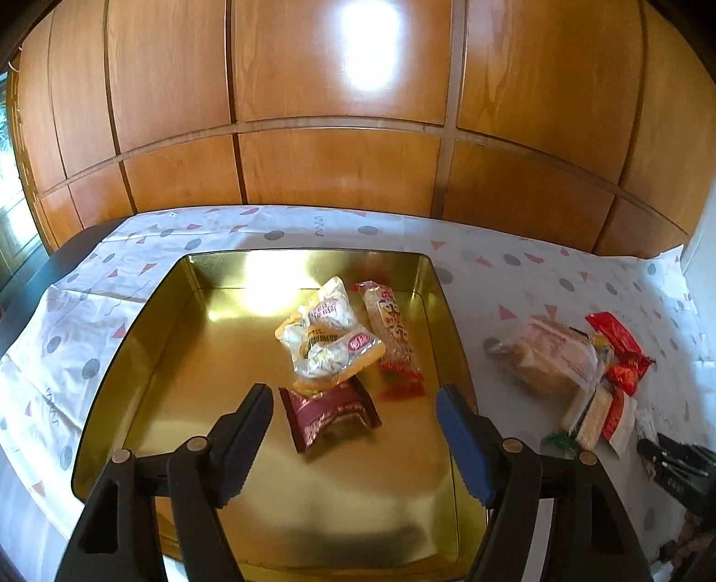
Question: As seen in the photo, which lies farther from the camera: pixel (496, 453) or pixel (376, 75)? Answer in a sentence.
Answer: Pixel (376, 75) is the more distant one.

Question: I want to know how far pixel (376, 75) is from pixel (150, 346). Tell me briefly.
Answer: Close to 47.7 cm.

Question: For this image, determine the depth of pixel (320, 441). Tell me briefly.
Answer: Somewhere near 18.5 cm.

